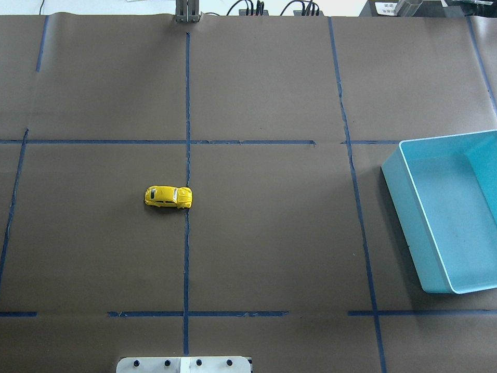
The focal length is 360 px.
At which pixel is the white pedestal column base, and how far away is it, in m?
(153, 364), 0.708 m
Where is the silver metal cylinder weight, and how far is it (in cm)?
(406, 7), 107.9 cm
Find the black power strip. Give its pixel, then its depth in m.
(311, 10), 1.125 m
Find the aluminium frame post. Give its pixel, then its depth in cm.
(186, 10), 98.9 cm
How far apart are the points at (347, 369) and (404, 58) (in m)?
0.807
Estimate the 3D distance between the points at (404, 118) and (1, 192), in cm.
100.7
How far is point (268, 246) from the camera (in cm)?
81.0
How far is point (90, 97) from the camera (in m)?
0.939
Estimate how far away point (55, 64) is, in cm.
97.4
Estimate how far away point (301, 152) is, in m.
0.892
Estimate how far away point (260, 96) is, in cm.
94.3
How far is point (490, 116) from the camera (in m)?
0.933
